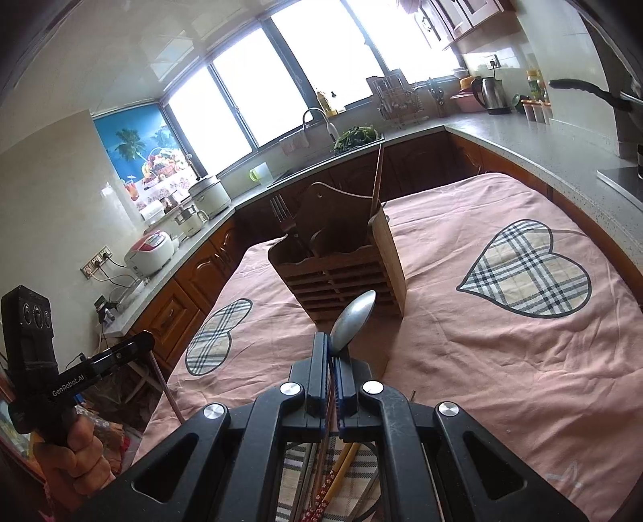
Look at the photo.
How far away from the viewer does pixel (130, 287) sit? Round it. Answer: 112 cm
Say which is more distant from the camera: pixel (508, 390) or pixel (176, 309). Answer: pixel (176, 309)
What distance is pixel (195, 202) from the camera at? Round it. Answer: 159 cm
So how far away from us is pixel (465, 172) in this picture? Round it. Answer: 98 cm
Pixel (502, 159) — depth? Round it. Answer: 52 cm
